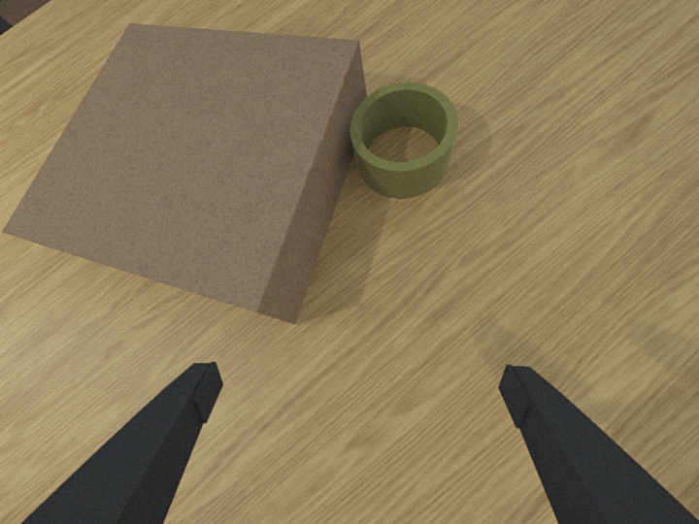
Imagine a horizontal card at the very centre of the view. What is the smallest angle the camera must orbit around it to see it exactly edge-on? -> 71 deg
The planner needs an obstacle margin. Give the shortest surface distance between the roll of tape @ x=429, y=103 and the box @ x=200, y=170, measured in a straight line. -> 0.004 m
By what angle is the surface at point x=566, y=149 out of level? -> 0 deg
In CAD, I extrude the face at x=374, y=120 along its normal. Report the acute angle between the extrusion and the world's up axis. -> 90 deg
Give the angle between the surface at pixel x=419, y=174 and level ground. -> 90 deg
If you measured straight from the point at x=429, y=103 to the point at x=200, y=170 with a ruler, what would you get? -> 0.209 m
